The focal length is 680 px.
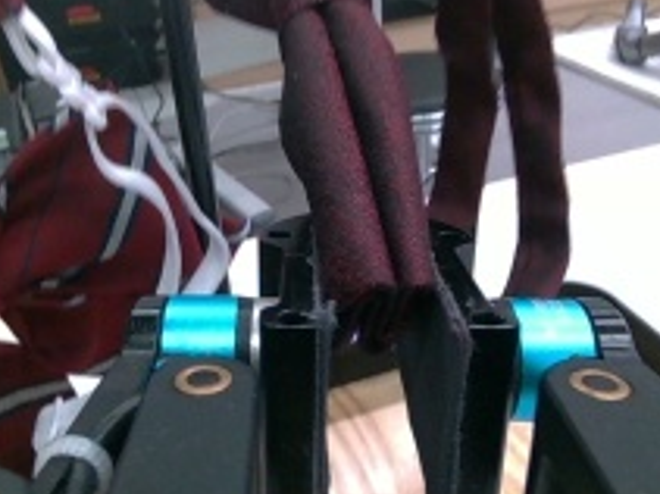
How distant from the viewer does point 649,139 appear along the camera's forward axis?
197.8 centimetres

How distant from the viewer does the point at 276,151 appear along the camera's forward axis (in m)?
2.060

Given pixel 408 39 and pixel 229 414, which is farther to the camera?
pixel 408 39

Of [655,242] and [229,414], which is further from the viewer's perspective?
[655,242]

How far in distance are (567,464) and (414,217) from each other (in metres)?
0.040

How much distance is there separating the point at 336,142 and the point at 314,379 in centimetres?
3.3

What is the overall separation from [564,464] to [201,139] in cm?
14.6

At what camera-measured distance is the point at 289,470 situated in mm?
87

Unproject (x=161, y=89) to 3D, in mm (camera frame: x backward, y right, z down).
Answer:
(-2635, -666, -622)

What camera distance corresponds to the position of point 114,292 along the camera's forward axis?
0.180 meters

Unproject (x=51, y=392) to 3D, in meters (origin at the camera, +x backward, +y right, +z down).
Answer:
(-0.180, -0.076, 0.039)

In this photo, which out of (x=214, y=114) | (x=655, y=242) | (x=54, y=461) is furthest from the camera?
(x=214, y=114)

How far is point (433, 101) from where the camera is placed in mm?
1153

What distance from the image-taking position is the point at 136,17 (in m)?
2.507

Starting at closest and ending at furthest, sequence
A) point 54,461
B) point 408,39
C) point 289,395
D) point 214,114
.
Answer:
1. point 54,461
2. point 289,395
3. point 214,114
4. point 408,39

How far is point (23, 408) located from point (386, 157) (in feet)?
0.429

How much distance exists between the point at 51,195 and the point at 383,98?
10.3 cm

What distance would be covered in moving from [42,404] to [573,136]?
2045 millimetres

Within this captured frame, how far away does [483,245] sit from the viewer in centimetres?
35.9

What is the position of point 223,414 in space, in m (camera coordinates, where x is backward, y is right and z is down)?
(-0.065, -0.010, 0.016)

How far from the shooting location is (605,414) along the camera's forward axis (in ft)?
0.220

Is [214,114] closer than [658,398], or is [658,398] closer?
[658,398]

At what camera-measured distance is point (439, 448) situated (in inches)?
3.52
